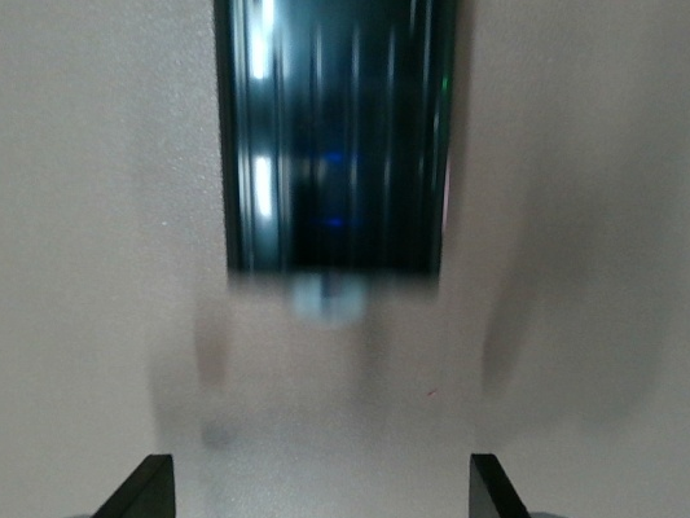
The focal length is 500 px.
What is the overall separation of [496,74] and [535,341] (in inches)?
3.09

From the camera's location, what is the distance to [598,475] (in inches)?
6.40

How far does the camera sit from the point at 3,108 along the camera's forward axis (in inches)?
5.55

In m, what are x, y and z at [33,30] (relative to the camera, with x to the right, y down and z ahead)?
(-0.083, -0.061, 0.136)

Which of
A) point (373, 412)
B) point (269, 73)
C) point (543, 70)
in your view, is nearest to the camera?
point (269, 73)

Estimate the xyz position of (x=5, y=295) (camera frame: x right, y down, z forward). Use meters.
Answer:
(-0.104, 0.011, 0.155)

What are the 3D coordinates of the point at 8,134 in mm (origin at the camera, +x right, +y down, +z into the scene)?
(-95, -35, 143)

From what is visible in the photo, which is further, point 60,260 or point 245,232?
point 60,260

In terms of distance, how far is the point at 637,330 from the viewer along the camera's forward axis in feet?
0.491

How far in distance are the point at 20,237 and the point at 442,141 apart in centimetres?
12.5

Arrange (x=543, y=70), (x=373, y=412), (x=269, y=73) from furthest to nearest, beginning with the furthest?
(x=373, y=412) → (x=543, y=70) → (x=269, y=73)

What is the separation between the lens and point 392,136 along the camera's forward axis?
115 mm

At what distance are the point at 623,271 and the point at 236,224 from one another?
4.39 inches

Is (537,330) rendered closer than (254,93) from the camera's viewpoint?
No

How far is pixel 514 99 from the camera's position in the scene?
13.5cm

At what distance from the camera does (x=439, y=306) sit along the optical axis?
150 millimetres

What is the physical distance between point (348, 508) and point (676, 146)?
151 millimetres

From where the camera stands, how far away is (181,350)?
15.7 cm

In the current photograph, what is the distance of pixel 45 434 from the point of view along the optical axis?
166mm

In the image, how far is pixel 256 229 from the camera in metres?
0.122

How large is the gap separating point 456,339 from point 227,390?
0.074 metres

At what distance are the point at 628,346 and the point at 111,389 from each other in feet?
0.537

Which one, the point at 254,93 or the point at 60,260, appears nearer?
the point at 254,93
